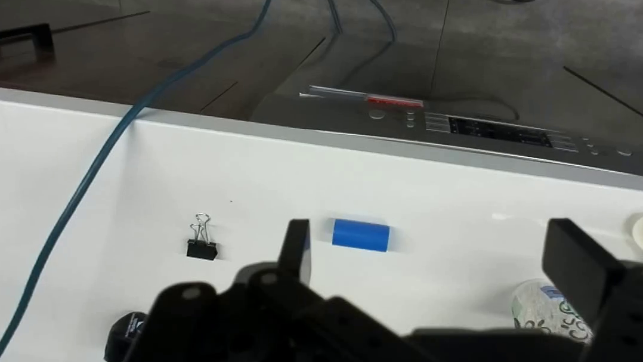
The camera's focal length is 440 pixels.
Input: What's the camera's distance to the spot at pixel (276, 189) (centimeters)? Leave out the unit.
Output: 48.9
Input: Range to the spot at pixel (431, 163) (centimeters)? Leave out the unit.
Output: 44.2
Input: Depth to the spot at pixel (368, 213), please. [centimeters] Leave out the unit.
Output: 48.3
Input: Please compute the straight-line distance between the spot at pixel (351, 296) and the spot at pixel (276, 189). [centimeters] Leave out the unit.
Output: 16.9
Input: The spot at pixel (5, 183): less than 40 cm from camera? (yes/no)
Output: no
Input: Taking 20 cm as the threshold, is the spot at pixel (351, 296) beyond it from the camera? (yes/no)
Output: yes
